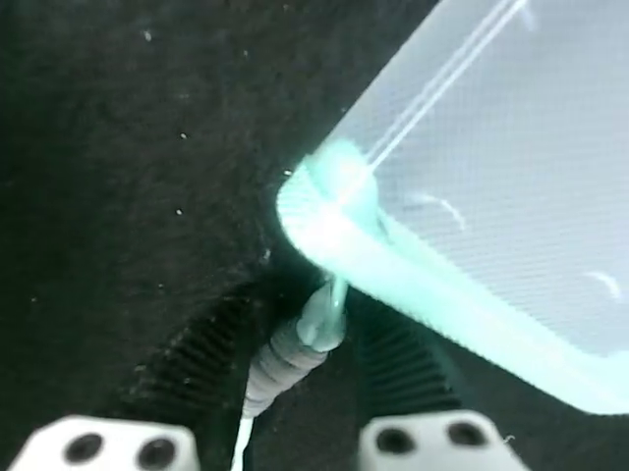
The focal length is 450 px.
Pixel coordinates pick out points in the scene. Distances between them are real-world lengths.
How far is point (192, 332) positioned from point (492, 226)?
7.8cm

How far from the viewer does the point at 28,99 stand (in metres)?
0.096

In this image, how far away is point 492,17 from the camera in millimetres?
89

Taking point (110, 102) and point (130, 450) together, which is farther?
point (110, 102)

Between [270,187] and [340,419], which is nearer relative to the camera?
[270,187]

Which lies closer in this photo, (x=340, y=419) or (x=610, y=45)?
(x=610, y=45)

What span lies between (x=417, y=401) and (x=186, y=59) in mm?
82

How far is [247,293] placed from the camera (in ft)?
0.398

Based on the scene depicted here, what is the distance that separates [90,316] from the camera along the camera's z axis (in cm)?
12.7

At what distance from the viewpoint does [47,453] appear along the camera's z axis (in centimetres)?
6.9

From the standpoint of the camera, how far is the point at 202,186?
0.343ft

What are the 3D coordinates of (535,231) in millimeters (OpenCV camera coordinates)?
(57, 0, 114)

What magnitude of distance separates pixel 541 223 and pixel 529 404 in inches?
2.62

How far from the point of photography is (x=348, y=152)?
10.3cm

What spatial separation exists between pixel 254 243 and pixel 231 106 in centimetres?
3.5

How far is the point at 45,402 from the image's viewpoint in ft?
0.476

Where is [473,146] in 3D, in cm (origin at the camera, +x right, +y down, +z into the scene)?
(3.8, -1.9, 10.3)

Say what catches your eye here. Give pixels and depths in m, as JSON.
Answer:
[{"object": "pouch", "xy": [492, 178], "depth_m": 0.107}]
